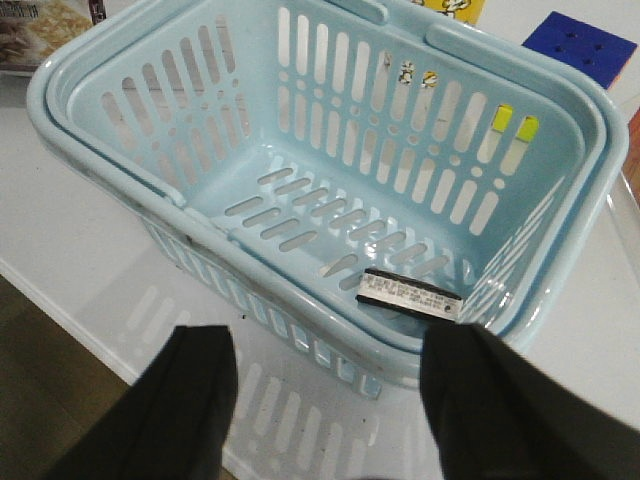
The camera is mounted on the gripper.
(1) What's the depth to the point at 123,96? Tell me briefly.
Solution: The distance between the lens and the point at 123,96 is 341 mm.
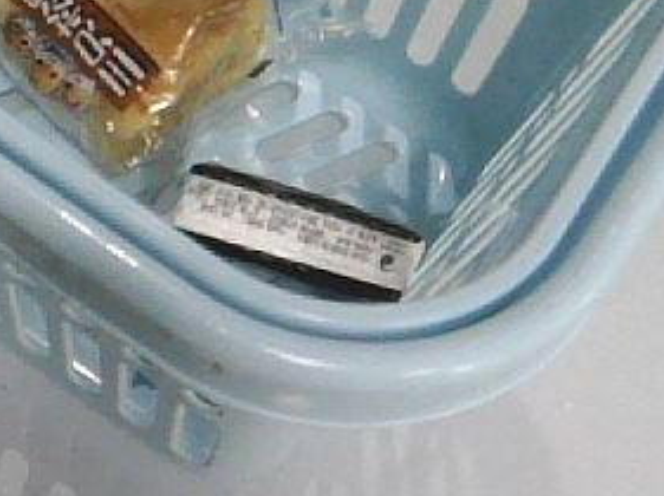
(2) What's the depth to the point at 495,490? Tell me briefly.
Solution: The distance between the lens and the point at 495,490 is 392 mm.
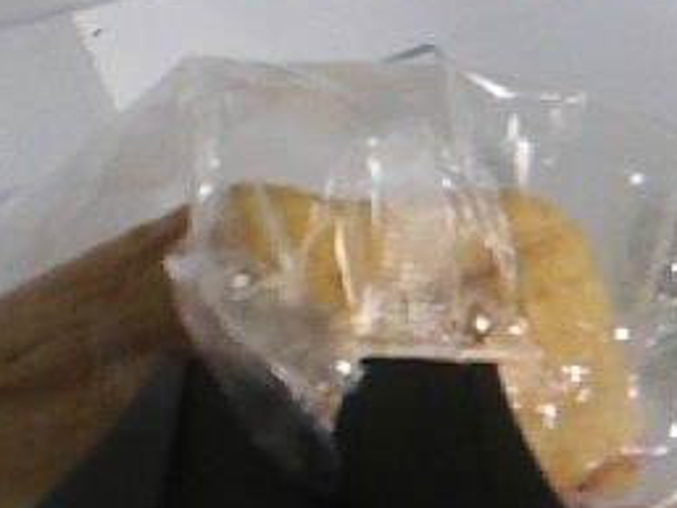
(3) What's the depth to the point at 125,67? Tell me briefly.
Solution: The distance between the lens and the point at 125,67 is 372 mm.
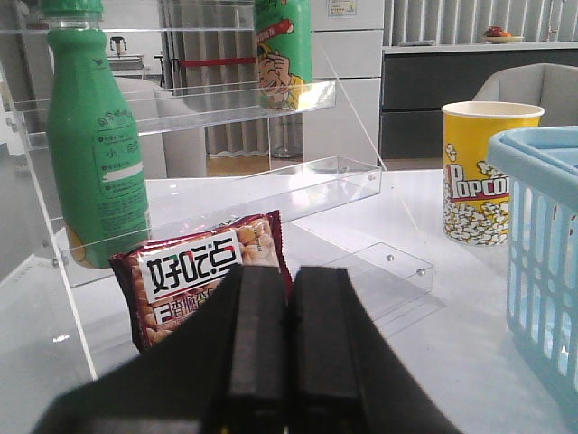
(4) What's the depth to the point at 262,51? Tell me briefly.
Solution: The distance between the lens and the point at 262,51 is 500 mm.
